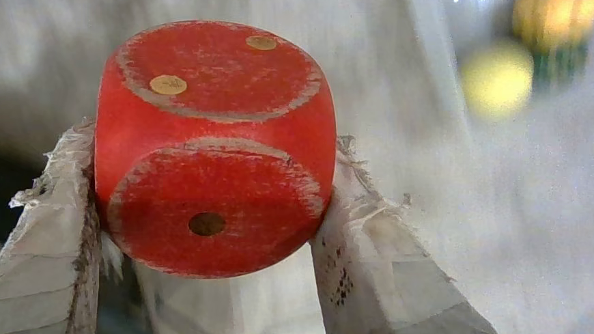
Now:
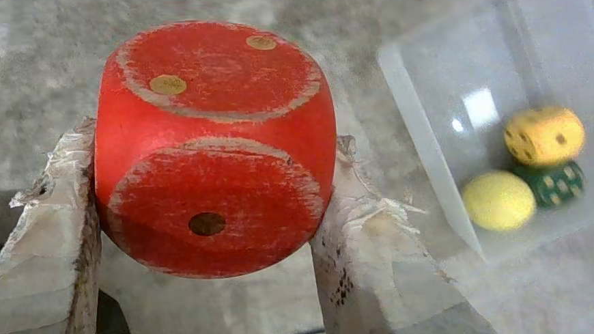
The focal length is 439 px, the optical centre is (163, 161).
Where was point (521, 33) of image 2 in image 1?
out of view
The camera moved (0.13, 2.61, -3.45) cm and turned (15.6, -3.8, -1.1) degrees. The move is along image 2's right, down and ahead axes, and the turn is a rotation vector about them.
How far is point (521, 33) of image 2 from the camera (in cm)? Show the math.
Match in image 1: out of view, so can't triangulate
Estimated depth ≈ 48.8 cm
